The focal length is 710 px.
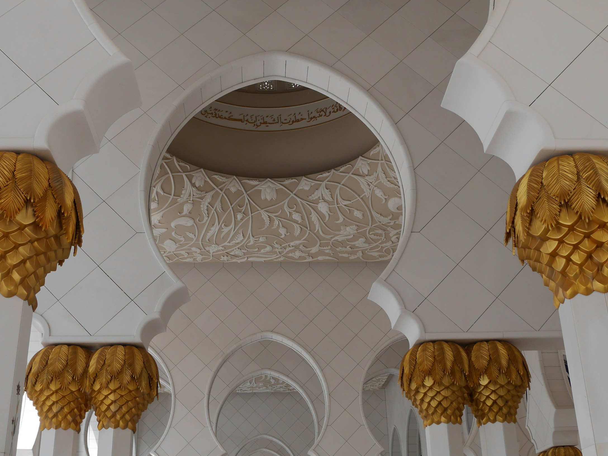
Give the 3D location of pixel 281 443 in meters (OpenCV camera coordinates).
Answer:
(-0.51, 4.86, 16.06)

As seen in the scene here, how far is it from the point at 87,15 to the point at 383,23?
335cm

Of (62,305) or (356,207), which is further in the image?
(356,207)

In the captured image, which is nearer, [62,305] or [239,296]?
[62,305]

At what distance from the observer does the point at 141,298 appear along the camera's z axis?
16.4ft

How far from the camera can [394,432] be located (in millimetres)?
15672

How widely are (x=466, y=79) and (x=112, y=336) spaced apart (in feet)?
10.4

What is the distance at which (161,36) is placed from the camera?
5694mm

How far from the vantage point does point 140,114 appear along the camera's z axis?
5.39m

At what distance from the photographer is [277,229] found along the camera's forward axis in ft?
32.3

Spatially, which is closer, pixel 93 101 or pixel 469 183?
pixel 93 101

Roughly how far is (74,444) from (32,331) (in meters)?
5.02

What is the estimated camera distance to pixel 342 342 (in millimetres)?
9703

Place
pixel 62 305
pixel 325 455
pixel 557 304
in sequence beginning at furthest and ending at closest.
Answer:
pixel 325 455
pixel 62 305
pixel 557 304

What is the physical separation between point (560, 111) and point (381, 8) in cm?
337

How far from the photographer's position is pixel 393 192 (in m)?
9.39

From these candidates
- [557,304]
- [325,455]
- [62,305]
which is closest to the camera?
[557,304]

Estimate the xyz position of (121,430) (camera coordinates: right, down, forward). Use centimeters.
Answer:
(-132, 146, 511)

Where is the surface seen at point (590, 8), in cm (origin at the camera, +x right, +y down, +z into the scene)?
(124, -95, 309)

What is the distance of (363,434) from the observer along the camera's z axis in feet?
29.9

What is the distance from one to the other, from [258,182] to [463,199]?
454 centimetres

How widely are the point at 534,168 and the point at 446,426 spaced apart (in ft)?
8.91

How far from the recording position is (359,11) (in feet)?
19.4
